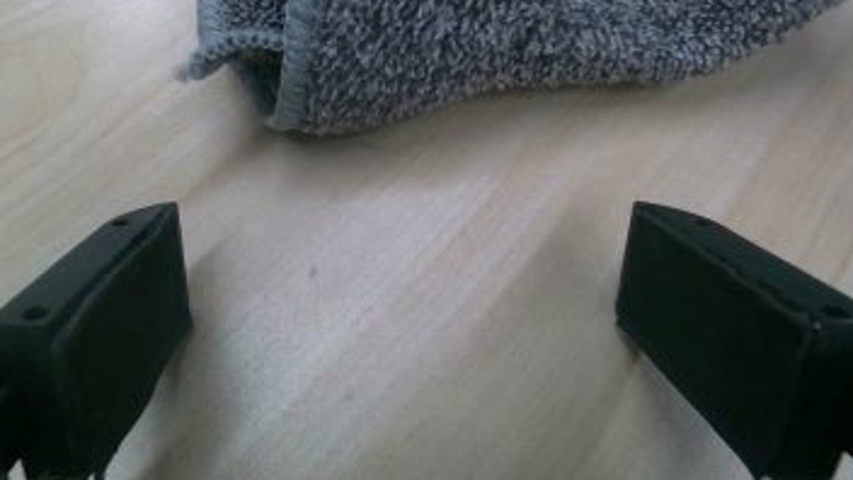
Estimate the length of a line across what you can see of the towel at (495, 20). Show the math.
Real size ~ 12.7 cm
Endpoints: (197, 20), (808, 20)
Size in pixels = 808 - 197 = 611 px
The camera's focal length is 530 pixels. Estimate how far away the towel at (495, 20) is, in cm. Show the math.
Depth = focal length * real size / size in pixels = 530 * 12.7 / 611 = 11.0 cm
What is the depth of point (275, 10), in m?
0.115
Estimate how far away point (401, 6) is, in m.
0.094
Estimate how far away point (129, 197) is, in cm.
11.3
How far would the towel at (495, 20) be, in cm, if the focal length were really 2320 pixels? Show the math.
Depth = focal length * real size / size in pixels = 2320 * 12.7 / 611 = 48.2 cm
